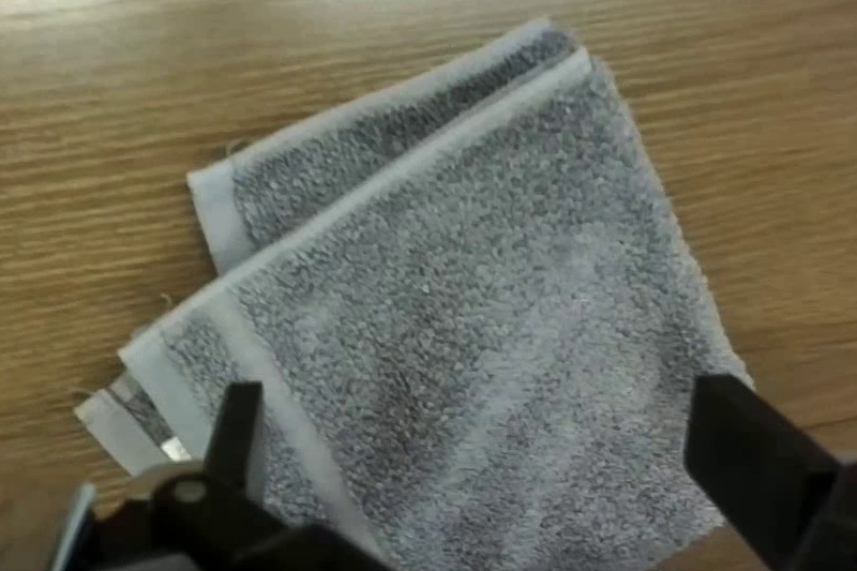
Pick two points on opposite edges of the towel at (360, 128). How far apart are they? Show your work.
Actual span: about 12.9 cm
Endpoints: (201, 226), (539, 19)
Apparent span = sqrt((539 - 201)^2 + (226 - 19)^2) = 396 px
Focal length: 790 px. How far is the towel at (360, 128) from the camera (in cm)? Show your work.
Depth = focal length * actual span / apparent span = 790 * 12.9 / 396 = 25.7 cm
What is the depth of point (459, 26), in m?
0.27
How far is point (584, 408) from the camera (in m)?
0.29
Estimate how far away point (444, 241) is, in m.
0.27
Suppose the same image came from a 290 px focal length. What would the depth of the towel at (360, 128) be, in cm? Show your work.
Depth = focal length * actual span / apparent span = 290 * 12.9 / 396 = 9.4 cm
